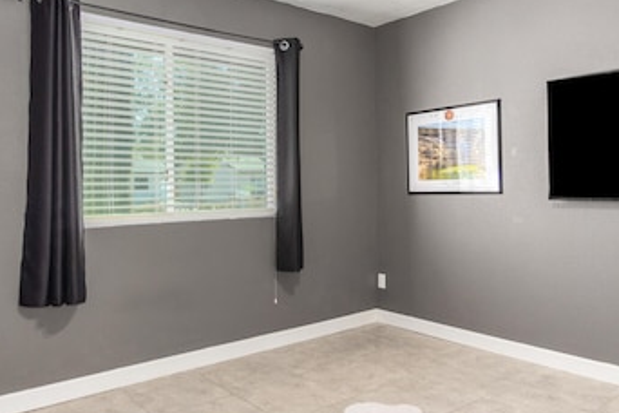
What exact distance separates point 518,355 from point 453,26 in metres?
2.48

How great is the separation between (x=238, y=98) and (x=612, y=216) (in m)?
2.58

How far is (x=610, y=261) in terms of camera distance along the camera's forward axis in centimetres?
335

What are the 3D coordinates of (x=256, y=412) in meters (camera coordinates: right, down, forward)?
(-0.29, 1.10, 2.95)

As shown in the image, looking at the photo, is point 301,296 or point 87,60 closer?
point 87,60

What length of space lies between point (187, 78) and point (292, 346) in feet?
6.94

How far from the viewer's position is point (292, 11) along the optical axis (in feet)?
13.8

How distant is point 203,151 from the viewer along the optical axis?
3729 mm

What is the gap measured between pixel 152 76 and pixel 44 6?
742mm

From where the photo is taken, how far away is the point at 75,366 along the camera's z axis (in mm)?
3162

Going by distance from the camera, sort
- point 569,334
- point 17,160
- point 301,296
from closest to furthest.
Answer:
point 17,160 → point 569,334 → point 301,296

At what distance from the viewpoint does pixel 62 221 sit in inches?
117

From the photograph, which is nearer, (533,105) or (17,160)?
(17,160)

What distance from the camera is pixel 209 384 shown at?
3358 millimetres

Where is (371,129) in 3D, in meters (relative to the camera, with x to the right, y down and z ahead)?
(0.55, -0.69, 4.79)

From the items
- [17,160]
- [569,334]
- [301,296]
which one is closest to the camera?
[17,160]

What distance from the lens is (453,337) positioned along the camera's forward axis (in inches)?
166

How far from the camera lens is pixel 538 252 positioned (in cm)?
370

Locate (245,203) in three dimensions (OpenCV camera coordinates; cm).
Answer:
(-48, -2, 397)

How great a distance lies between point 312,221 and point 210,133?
113 centimetres

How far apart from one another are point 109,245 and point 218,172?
0.90 m

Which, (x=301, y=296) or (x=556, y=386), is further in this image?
(x=301, y=296)

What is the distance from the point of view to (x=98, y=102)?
323cm
